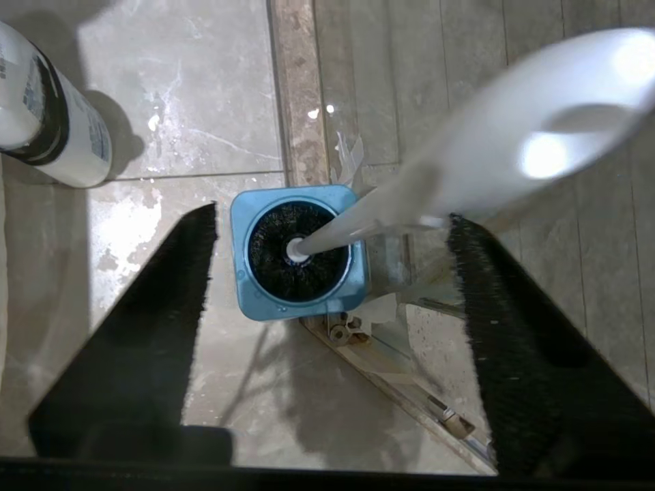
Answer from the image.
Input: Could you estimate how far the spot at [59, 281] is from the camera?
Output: 44.9 centimeters from the camera.
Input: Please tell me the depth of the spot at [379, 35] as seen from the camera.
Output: Somewhere near 53.1 centimeters.
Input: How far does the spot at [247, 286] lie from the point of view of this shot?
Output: 32.8 centimeters.
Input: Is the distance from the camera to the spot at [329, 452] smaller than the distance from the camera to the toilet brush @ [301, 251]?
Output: no
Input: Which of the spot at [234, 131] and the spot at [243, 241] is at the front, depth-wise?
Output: The spot at [243, 241] is closest.
